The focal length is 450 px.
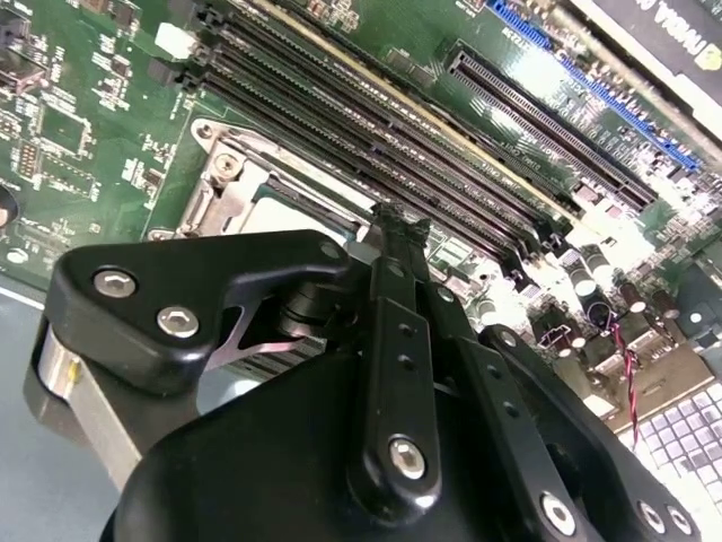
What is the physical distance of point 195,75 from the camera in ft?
0.45

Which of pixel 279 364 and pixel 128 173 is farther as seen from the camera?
pixel 279 364

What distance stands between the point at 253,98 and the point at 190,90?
2.0cm

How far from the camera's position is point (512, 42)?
0.14 metres

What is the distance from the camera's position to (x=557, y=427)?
0.316ft

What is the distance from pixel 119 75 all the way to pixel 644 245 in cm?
20.6

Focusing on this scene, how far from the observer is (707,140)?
0.08m

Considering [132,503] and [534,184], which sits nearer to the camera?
[132,503]

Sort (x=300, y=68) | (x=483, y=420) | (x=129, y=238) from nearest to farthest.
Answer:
(x=483, y=420) < (x=300, y=68) < (x=129, y=238)

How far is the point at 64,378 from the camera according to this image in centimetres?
7.5

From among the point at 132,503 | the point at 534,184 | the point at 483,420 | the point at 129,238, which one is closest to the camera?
the point at 132,503

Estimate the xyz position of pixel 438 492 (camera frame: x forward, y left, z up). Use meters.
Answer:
(0.061, -0.011, -0.031)

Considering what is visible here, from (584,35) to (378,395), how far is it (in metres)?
0.07

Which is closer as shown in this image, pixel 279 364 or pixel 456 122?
pixel 456 122

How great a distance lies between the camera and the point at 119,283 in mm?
73

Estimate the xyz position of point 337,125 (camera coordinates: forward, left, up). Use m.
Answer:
(0.153, 0.007, 0.049)

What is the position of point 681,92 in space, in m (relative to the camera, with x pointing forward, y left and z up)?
(0.078, -0.057, 0.031)

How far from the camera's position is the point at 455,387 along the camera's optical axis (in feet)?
0.30

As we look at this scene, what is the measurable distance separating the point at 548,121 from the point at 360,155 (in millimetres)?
63

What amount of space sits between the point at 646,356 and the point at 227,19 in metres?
0.21

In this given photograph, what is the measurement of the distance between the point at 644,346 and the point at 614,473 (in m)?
0.13

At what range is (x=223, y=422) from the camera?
2.47 inches

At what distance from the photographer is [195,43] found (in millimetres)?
128
